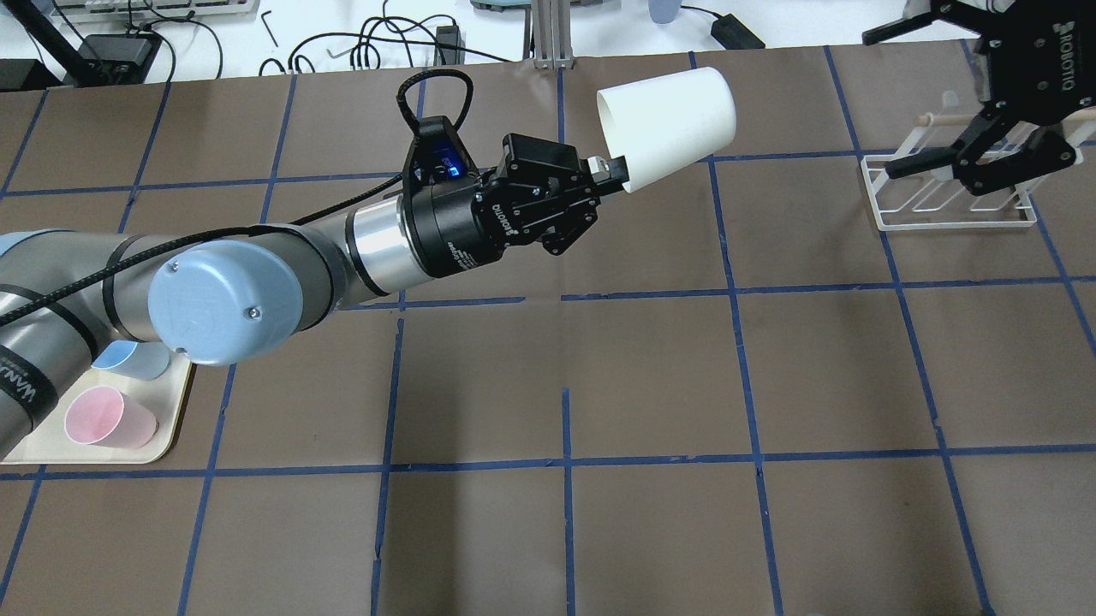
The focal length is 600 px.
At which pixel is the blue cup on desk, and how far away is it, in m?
(662, 11), 1.180 m
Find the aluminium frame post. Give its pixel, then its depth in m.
(552, 19), 0.971 m
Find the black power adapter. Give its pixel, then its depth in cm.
(733, 34), 115.2 cm
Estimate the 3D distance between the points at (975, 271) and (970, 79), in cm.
36.7
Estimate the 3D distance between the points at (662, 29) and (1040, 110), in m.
0.94
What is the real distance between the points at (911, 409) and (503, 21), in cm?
102.4
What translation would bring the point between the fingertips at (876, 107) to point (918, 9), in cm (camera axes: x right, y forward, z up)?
0.6, -3.7, 4.9
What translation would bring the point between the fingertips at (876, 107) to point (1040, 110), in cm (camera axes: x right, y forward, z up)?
8.5, -3.5, -1.4
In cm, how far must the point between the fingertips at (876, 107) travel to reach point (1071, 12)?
10.7
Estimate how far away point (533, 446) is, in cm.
79.6
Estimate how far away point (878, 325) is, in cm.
83.9
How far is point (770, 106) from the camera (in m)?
1.01
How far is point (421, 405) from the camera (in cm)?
82.9
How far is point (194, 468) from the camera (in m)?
0.81
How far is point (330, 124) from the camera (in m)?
1.05
